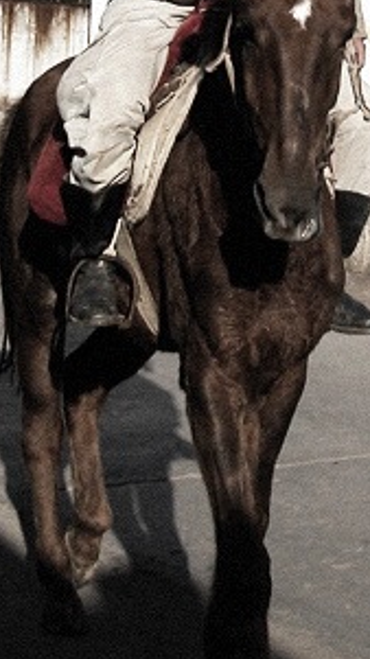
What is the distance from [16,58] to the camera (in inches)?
735

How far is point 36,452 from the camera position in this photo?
707 cm

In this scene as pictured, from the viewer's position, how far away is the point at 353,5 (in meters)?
4.91

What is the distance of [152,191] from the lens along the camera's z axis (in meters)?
5.80

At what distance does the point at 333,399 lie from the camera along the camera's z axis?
1013 cm

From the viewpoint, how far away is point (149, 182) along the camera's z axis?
19.0 feet

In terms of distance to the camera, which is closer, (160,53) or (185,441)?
(160,53)

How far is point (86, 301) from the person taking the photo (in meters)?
6.00

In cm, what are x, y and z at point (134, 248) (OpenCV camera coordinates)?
(-15, -25, 601)

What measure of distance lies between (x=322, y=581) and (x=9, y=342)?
1.51 meters

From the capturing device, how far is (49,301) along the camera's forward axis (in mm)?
7006

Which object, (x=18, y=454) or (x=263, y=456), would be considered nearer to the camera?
(x=263, y=456)

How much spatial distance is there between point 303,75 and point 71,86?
5.02ft

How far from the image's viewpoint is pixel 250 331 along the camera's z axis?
5.39 metres

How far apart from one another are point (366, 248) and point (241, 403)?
28.3ft

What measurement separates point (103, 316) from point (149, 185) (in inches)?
18.2

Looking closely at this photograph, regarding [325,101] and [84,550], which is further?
[84,550]

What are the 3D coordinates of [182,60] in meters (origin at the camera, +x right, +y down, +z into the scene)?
(-0.01, -0.81, 5.92)

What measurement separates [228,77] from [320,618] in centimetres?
220

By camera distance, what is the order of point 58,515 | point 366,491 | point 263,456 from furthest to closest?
1. point 366,491
2. point 58,515
3. point 263,456

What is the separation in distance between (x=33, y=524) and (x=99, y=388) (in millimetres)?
530

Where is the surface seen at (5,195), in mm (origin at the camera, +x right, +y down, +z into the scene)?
(-653, -486, 7236)

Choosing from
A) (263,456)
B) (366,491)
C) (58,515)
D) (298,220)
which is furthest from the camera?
(366,491)
